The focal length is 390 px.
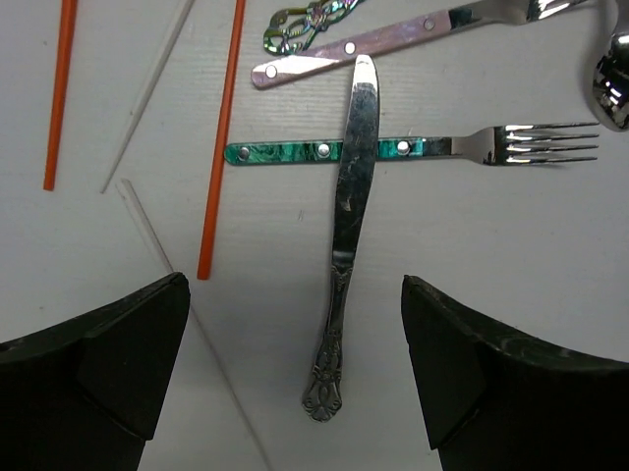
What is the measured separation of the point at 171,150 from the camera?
0.227 meters

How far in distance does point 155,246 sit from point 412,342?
0.168m

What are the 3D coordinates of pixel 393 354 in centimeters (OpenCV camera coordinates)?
(5.7, 7.7, 25.6)

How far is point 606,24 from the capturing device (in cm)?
22.7

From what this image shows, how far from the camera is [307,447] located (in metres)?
0.264

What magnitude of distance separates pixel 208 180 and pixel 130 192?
47 mm

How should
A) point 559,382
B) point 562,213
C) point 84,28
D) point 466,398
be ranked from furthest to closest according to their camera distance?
point 562,213 → point 84,28 → point 466,398 → point 559,382

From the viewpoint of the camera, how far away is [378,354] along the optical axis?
0.255 metres

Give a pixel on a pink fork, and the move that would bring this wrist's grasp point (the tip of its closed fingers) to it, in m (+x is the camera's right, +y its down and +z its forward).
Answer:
(354,54), offset (0.032, -0.122, 0.069)

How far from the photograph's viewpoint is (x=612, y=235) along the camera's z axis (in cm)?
25.0

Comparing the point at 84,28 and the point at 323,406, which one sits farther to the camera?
the point at 323,406

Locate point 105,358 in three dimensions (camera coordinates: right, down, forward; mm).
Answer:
(-47, 28, 90)

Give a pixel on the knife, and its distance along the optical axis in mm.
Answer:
[349,196], 228 mm

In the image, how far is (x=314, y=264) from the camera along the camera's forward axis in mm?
243

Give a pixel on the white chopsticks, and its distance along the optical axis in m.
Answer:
(148, 93), 0.221 m

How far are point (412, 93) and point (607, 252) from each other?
0.550 feet

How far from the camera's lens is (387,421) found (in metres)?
0.264

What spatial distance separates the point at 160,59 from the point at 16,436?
0.681ft

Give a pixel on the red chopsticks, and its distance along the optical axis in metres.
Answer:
[221,137], 0.226 metres

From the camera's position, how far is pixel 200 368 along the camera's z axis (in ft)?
0.823

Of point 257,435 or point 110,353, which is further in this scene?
point 257,435

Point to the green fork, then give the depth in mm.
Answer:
(393,149), 226 mm
